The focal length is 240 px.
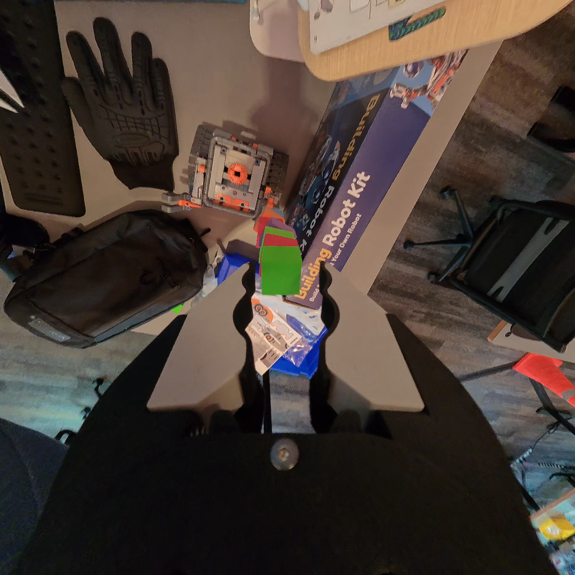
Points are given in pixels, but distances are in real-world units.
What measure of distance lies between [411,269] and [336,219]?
1.79 metres

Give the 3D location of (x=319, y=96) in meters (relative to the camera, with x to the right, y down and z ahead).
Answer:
(0.056, -0.328, 0.414)

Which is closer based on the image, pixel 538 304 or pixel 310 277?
pixel 310 277

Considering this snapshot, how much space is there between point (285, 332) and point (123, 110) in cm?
48.0

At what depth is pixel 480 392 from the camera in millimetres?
2679

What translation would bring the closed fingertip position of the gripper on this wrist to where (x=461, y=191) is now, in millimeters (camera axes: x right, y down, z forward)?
(1155, -621, 1446)

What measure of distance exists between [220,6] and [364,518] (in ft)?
1.82

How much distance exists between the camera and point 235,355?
0.08 metres

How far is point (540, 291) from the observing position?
0.99 meters

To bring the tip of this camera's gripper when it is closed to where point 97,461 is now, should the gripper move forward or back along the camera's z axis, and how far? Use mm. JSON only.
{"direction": "back", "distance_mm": 101}

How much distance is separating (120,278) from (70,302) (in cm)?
9.2

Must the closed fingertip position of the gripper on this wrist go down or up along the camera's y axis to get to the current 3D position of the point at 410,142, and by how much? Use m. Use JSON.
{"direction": "up", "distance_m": 0.141}

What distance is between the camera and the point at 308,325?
0.51 m

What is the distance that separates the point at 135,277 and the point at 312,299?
36.4cm

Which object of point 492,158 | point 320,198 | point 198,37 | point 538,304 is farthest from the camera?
point 492,158

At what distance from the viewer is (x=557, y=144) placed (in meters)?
1.47

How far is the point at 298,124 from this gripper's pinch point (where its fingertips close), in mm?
391

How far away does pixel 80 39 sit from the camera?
34.1cm

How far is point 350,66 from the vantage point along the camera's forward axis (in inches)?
9.58

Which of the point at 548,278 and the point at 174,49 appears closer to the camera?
the point at 174,49

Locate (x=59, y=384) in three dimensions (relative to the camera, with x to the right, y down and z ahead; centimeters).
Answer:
(-188.2, 79.9, 198.8)

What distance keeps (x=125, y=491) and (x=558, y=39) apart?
7.664ft

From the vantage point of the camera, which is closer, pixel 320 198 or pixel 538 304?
pixel 320 198

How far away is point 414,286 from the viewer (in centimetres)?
191.4

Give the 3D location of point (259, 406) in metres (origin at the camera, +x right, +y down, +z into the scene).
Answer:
(-0.047, 0.198, 0.402)

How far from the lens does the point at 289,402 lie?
7.695 feet

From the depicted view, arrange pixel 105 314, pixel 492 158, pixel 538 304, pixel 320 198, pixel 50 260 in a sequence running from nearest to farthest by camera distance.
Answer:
1. pixel 320 198
2. pixel 50 260
3. pixel 105 314
4. pixel 538 304
5. pixel 492 158
